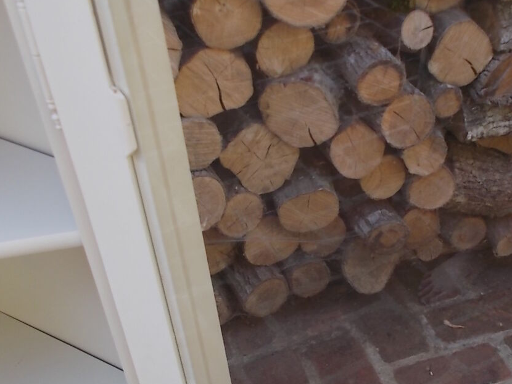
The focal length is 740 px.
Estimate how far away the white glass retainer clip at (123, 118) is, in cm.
47.2
